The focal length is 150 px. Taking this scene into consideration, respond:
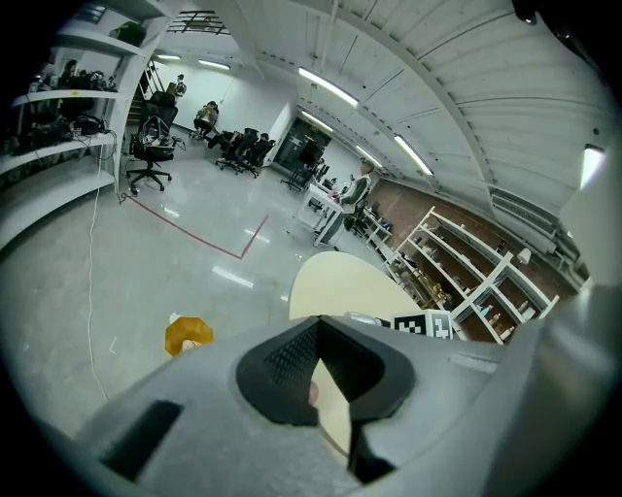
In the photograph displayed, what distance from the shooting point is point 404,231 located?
165.50 inches

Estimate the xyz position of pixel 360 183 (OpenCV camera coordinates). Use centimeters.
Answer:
(66.0, -95.5, 207.0)

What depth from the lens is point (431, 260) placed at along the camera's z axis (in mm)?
2562

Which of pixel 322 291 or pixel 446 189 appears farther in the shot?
pixel 446 189

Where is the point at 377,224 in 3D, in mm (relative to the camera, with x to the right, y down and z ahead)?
(1996, -728, 4558)

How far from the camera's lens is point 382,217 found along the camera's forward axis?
17.787ft

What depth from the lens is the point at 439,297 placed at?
207.1 centimetres

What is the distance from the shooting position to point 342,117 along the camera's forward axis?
3788 mm

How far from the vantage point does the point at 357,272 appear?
71.2 centimetres

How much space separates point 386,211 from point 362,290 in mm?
5665

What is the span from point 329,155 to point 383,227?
137.29 inches

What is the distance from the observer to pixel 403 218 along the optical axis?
4.446 meters

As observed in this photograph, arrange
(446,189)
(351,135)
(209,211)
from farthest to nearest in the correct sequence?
(351,135) → (446,189) → (209,211)

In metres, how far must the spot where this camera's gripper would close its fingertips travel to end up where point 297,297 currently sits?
0.287

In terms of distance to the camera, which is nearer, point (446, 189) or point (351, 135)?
point (446, 189)

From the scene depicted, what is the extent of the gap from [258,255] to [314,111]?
5.524m

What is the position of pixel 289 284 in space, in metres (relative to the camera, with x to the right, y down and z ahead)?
(-0.272, 0.382, 1.429)

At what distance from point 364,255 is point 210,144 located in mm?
4828

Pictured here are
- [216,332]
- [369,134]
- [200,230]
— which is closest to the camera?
[216,332]

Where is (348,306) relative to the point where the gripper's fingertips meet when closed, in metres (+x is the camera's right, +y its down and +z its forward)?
(0.102, 0.151, 0.367)

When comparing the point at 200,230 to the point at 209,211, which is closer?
the point at 200,230

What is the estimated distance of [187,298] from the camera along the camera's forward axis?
75.6cm

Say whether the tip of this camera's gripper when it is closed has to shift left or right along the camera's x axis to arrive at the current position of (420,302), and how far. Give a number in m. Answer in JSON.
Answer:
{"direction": "right", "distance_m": 2.081}

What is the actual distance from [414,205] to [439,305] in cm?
346.0

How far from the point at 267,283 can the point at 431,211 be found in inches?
151.81

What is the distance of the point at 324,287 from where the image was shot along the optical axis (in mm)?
477

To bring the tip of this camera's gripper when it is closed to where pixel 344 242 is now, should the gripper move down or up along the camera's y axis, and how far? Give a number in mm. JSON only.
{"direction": "up", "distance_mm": 169}
